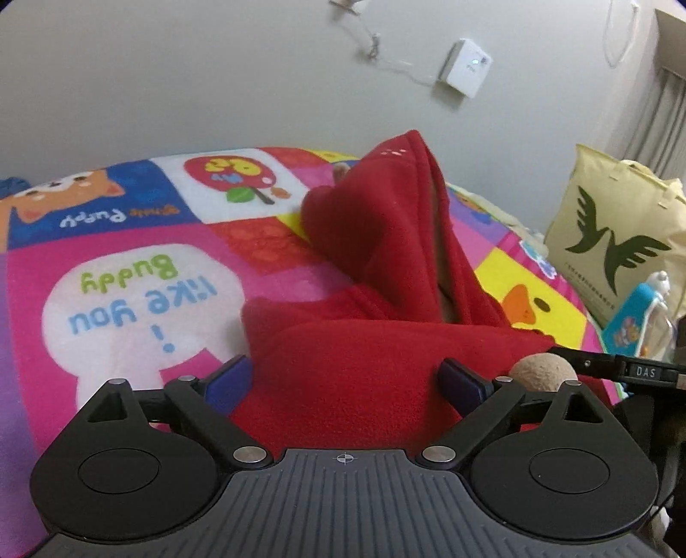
Point (554, 246) is at a depth of 78 centimetres.
Relative to point (98, 297), point (300, 238) is further back by 16 centimetres.
Along the camera's viewing axis, point (550, 205) is 142 centimetres out.
The z-distance from the camera to point (554, 104) is 97 centimetres.
Point (550, 205) lies at a distance from point (98, 297) of about 183 centimetres.
The direct distance between point (540, 56) and point (300, 238) works out to 121 centimetres.
The camera is separated from point (574, 255) by 70 centimetres.
